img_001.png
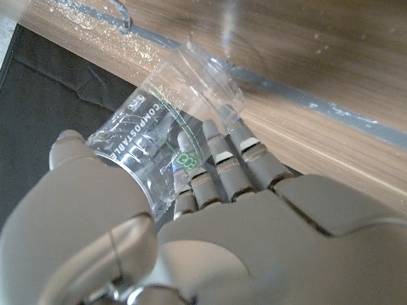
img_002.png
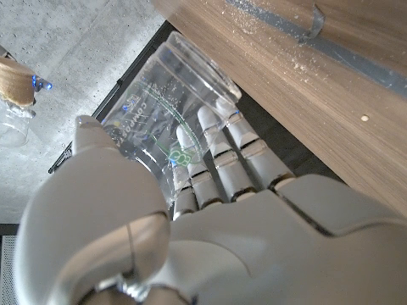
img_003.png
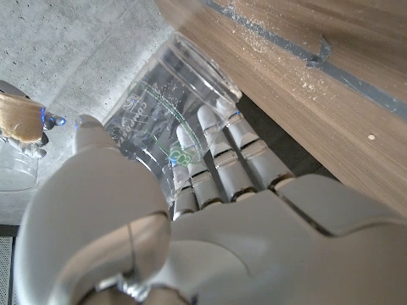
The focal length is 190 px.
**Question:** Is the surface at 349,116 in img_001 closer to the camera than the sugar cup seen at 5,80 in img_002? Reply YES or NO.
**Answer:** YES.

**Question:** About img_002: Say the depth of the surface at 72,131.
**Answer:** Approximately 38.3 inches.

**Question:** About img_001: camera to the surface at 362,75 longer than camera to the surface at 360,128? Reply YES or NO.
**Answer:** NO.

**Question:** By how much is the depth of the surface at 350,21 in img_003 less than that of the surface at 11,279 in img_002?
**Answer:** 31.4 inches.

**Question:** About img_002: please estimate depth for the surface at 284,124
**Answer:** Approximately 18.0 inches.

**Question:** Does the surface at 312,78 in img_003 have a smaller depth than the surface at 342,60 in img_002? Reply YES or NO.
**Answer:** NO.

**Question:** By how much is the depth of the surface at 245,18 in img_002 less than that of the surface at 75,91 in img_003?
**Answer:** 21.5 inches.

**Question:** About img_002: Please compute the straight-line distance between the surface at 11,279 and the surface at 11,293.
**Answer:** Approximately 2.9 inches.

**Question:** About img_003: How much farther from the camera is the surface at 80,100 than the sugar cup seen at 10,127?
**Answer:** Approximately 25.6 inches.

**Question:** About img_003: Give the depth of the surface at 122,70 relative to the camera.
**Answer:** Approximately 35.5 inches.

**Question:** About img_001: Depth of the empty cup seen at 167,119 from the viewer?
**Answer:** Approximately 4.5 inches.

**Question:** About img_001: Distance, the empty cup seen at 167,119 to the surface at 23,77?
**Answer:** Approximately 32.7 inches.

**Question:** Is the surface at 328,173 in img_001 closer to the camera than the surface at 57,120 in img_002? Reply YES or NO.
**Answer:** YES.

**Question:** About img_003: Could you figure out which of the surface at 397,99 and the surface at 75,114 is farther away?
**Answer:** The surface at 75,114.

